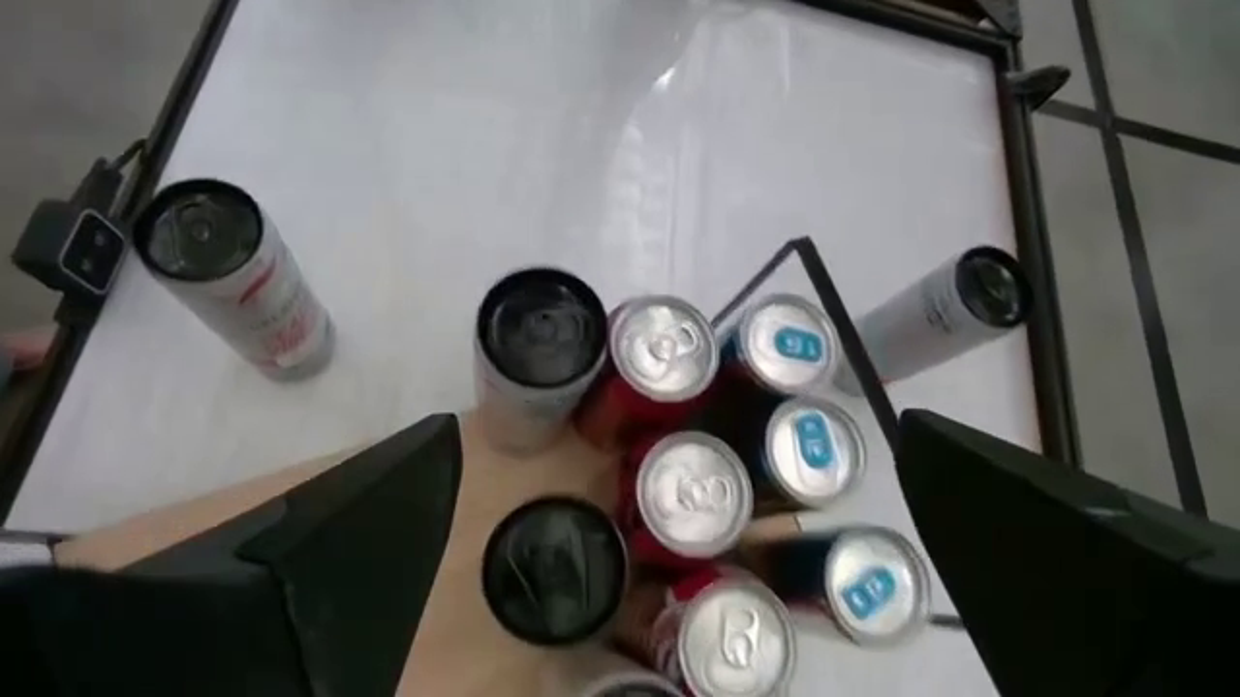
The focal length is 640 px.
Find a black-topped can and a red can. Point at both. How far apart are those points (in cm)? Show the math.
Black-topped can: at (553, 558), depth ≈ 23.5 cm
Red can: at (686, 490), depth ≈ 28.5 cm
Difference across the image ≈ 5.7 cm
Depth difference = 28.5 − 23.5 = 5.0 cm
Total distance = √(difference across the image² + depth difference²) = √(5.7² + 5.0²) = 7.6 cm
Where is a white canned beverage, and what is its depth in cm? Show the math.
Location: (965, 303)
Opposite edges: (926, 276), (964, 350)
Size in the image = √((964 − 926)² + (350 − 276)²) = 83 px
True size ≈ 5.1 cm
Distance = focal length × true size / size in the image = 640 × 5.1 / 83 = 39.3 cm
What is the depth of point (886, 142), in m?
0.608
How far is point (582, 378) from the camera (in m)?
0.259
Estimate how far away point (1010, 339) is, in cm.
55.9
